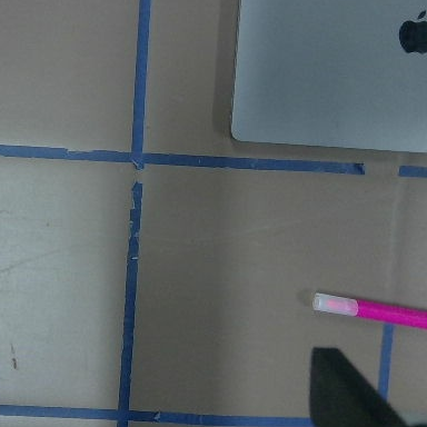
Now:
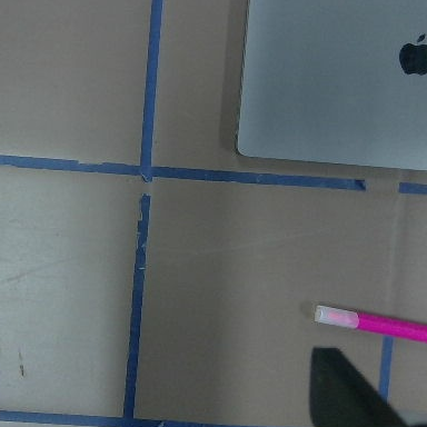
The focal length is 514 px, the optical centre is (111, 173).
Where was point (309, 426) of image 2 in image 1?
[308, 418]
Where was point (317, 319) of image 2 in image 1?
[315, 307]
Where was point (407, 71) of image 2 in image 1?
[407, 50]
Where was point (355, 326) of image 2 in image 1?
[354, 313]
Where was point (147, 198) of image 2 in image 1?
[139, 186]
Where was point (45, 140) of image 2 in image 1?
[32, 128]
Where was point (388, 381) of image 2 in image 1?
[389, 370]
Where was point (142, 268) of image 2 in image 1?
[136, 258]
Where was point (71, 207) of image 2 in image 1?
[61, 196]
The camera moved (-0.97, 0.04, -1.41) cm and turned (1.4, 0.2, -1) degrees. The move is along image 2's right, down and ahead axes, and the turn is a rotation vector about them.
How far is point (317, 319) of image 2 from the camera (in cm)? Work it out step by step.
Match in image 1: (315, 307)
Lens distortion: small
With the camera's turn undone = (315, 307) rotated by (-1.4, -0.2, 1) degrees = (312, 324)
Parallax in x = 312 - 317 = -5 px, too small to triangulate
Depth ≈ 47.8 cm
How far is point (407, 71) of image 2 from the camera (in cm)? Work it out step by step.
Match in image 1: (407, 50)
Lens distortion: small
With the camera's turn undone = (407, 50) rotated by (-1.4, -0.2, 1) degrees = (405, 69)
Parallax in x = 405 - 407 = -2 px, too small to triangulate
Depth ≈ 47.1 cm
